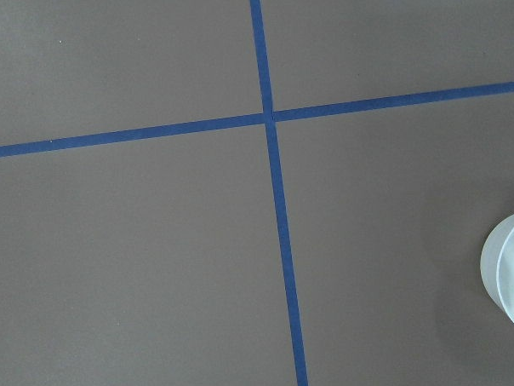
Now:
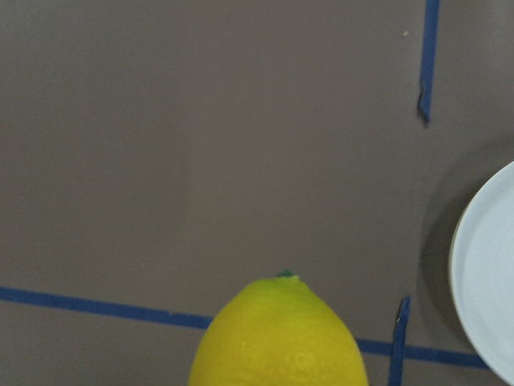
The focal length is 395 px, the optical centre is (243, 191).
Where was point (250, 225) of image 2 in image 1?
out of view
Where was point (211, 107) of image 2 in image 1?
out of view
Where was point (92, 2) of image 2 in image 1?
out of view
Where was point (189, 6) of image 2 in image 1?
out of view
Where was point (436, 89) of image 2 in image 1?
out of view
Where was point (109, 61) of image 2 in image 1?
out of view
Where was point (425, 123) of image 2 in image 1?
out of view
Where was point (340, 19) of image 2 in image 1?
out of view
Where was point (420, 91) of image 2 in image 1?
out of view
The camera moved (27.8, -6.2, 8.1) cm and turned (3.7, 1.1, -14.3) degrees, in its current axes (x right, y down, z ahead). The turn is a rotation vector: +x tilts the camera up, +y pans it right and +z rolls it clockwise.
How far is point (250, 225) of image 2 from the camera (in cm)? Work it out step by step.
Match in image 1: out of view, so can't triangulate
Depth by eye ≈ 30.0 cm
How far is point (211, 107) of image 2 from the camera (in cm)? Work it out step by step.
Match in image 1: out of view, so can't triangulate
Depth by eye ≈ 30.6 cm
